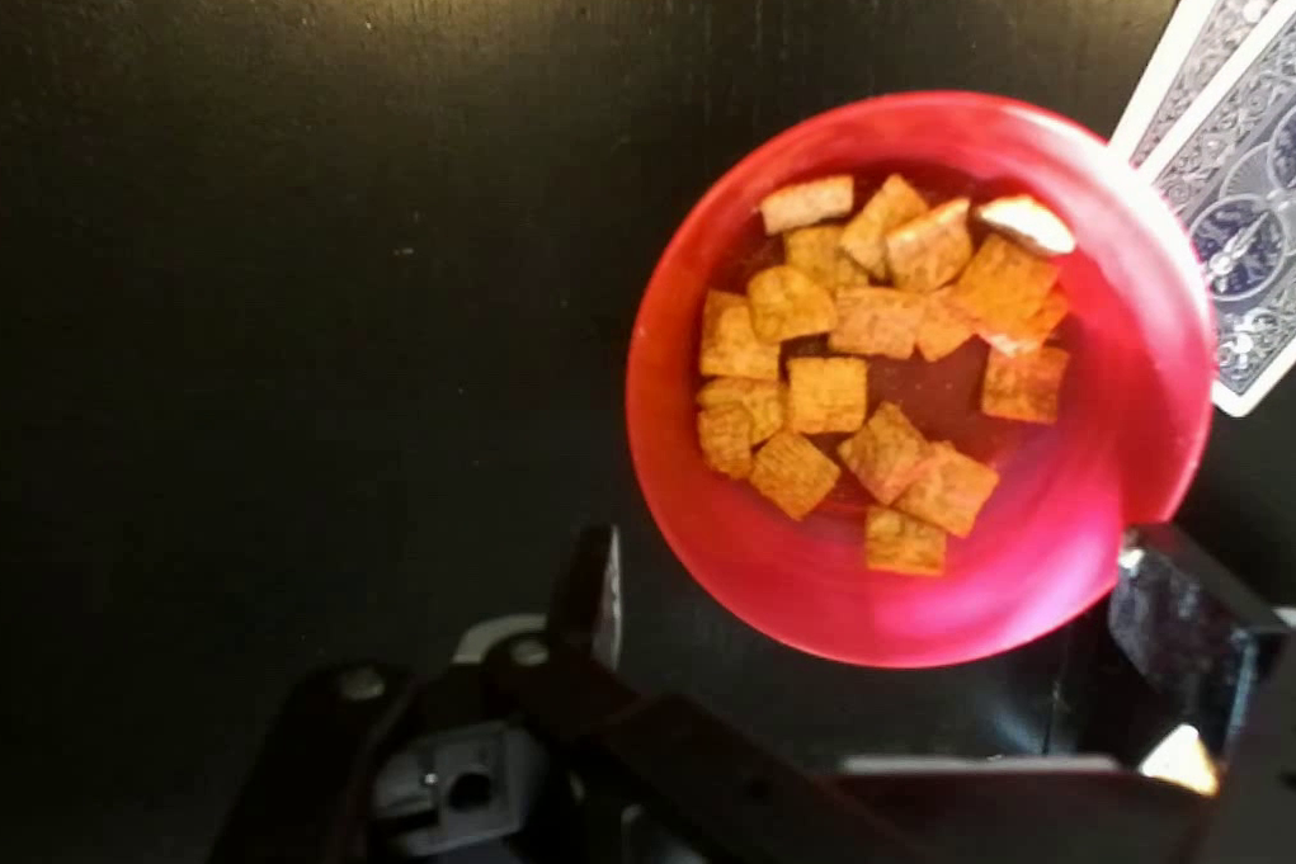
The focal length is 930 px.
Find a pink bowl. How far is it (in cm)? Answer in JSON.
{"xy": [1094, 470], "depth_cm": 21.5}
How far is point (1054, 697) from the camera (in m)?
0.26
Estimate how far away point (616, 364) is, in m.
0.24
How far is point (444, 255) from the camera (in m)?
0.23
